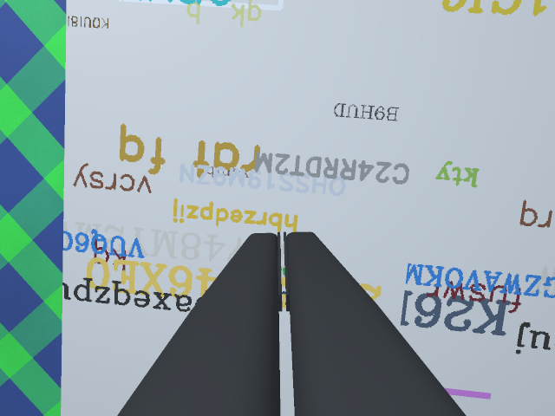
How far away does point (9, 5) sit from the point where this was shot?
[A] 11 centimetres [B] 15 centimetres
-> [B] 15 centimetres
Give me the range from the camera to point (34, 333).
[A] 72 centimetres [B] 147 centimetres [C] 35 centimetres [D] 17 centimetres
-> [D] 17 centimetres
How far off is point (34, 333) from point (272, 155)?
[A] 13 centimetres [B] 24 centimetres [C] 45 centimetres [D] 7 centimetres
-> [A] 13 centimetres
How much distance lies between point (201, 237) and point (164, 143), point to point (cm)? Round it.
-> 4 centimetres
